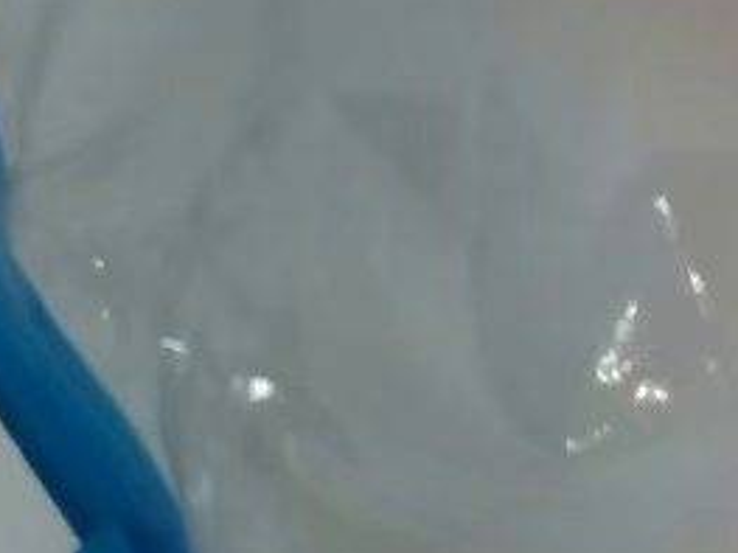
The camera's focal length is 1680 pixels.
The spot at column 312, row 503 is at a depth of 34.8 cm.
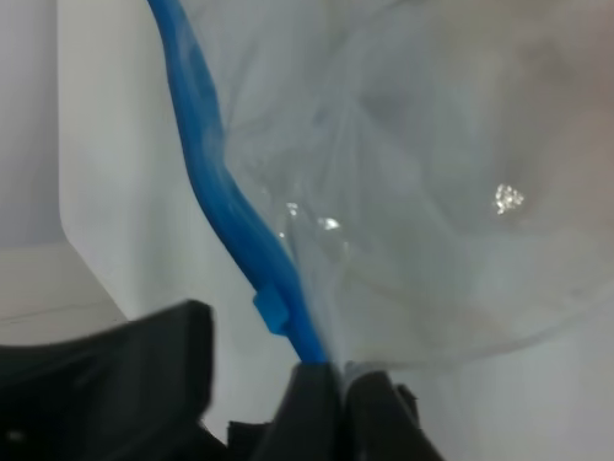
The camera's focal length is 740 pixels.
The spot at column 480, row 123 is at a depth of 28.9 cm.
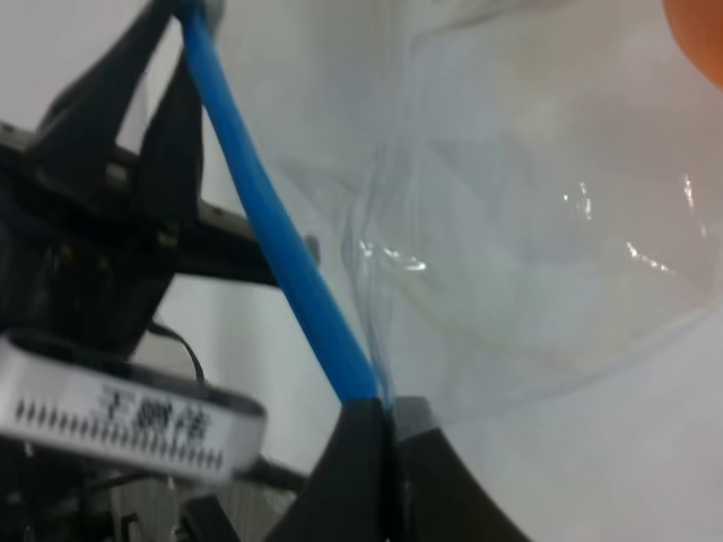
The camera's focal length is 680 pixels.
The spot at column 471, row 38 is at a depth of 30.8 cm.
